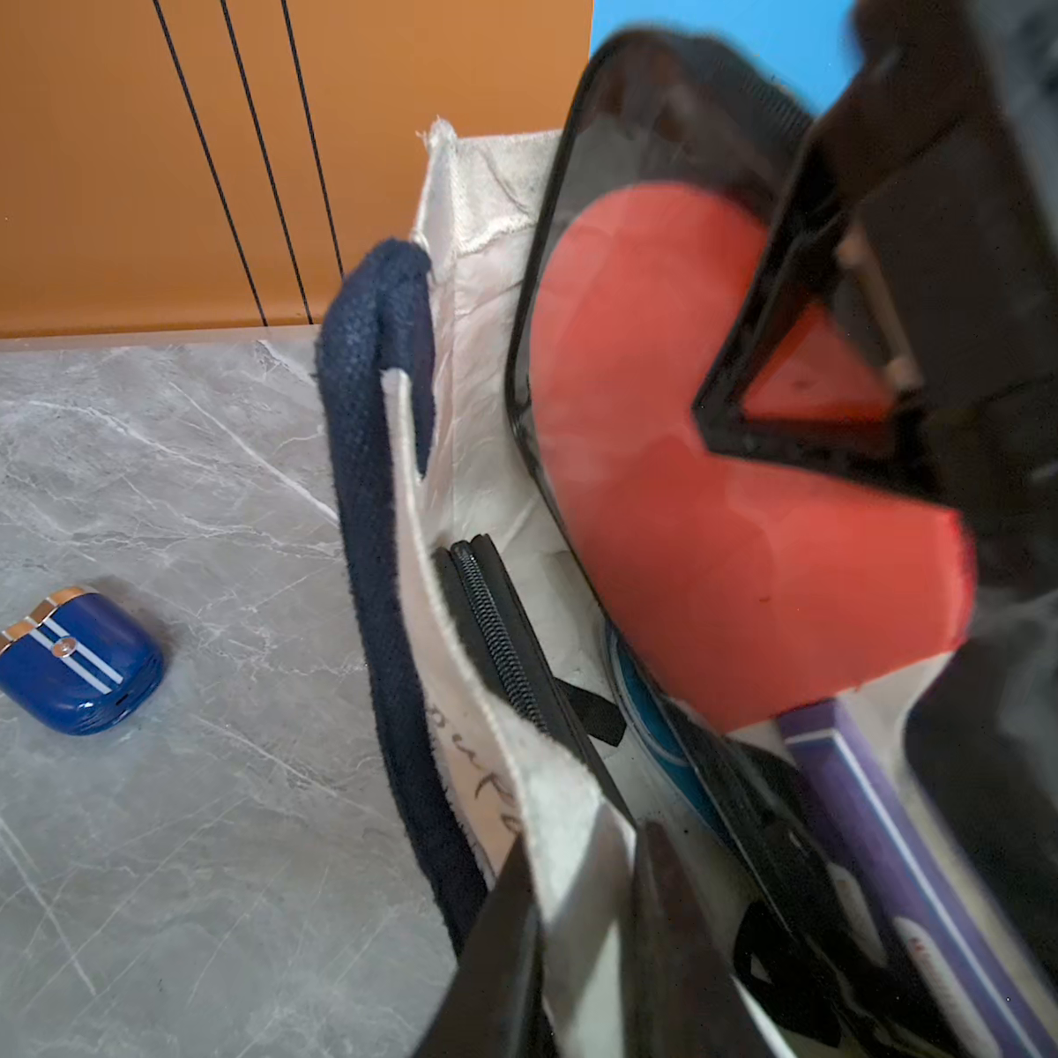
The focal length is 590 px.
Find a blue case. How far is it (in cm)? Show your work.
Position in the image: (74, 663)
Opposite edges: (29, 616), (127, 714)
Size in the image = sqrt((127 - 29)^2 + (714 - 616)^2) = 139 px
True size: about 6.7 cm
Distance from the camera = focal length * true size / size in the image = 590 * 6.7 / 139 = 28.4 cm
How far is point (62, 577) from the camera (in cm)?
34.7
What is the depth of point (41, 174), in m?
0.406
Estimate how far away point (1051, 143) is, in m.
0.061
